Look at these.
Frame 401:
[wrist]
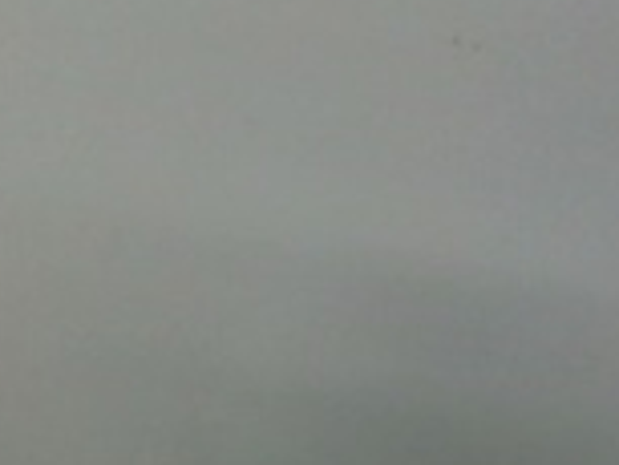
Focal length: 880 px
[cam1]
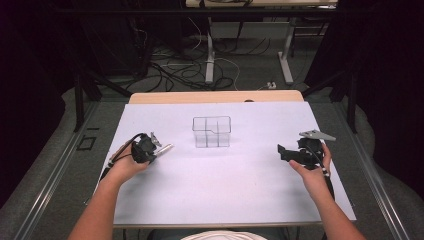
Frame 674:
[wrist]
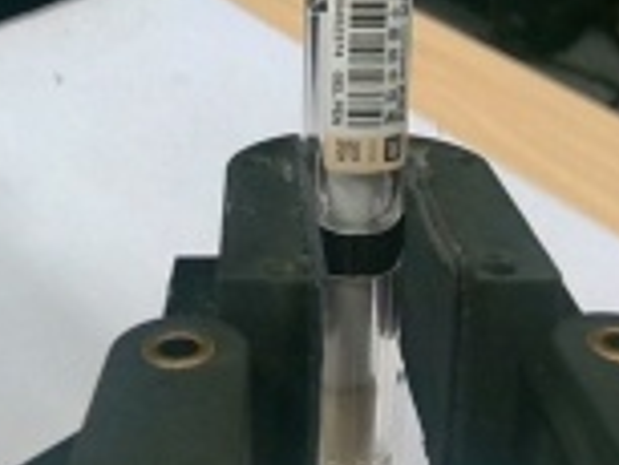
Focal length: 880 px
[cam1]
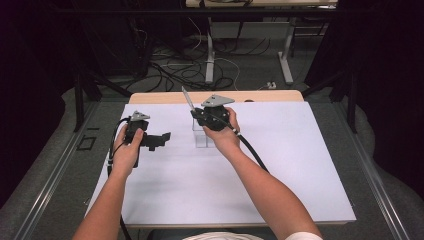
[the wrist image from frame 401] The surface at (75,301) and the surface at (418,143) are 9.0 centimeters apart.
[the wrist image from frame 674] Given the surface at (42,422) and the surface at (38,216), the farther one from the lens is the surface at (38,216).
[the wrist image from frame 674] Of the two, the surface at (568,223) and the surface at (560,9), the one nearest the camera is the surface at (568,223).
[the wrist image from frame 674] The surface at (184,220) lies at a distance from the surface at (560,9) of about 128.5 centimeters.
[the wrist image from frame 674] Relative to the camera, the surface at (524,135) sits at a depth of 41.3 centimeters.
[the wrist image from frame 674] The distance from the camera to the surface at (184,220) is 33.7 centimeters.
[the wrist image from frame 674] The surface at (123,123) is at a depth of 37.8 centimeters.
